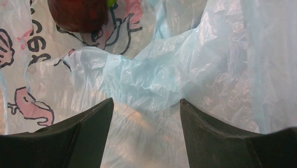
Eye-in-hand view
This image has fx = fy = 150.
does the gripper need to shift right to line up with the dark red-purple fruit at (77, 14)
No.
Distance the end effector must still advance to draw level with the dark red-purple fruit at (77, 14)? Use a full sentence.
Ignoring sideways offset, the dark red-purple fruit at (77, 14) is ahead of the fingertips along the approach axis by 9.6 centimeters.
